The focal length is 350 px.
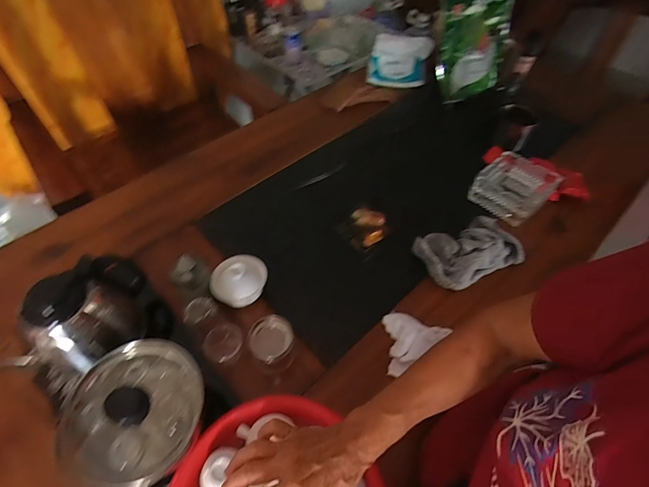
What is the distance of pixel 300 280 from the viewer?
66.8cm

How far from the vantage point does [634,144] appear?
3.356 feet

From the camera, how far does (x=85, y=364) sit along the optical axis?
48.5cm

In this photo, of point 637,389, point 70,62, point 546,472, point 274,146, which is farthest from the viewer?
point 70,62

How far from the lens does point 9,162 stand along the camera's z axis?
4.193 feet

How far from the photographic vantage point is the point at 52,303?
0.44 metres

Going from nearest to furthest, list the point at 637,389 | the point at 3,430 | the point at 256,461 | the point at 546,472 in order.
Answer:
the point at 637,389 < the point at 546,472 < the point at 256,461 < the point at 3,430

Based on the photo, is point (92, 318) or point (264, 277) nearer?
point (92, 318)

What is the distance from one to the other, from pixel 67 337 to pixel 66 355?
30mm

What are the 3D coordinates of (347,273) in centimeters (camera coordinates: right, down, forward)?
(4.4, 5.6, 66.3)

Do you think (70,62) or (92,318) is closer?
(92,318)

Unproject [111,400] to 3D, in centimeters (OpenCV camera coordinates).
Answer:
(-22.9, 16.9, 38.0)

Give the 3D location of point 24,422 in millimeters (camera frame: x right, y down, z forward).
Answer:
(-403, 241, 476)

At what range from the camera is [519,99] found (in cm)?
86.8

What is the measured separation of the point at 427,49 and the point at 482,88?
18.4cm

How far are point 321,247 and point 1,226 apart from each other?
130.5 cm

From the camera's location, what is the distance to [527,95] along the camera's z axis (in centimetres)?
88.5

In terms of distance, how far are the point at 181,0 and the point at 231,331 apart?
3.934 feet

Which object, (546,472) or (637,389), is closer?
(637,389)

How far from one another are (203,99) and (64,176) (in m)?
0.64

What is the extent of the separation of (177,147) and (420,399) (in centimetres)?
142.9

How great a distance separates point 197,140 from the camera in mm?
1436

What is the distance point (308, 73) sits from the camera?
1.38 meters
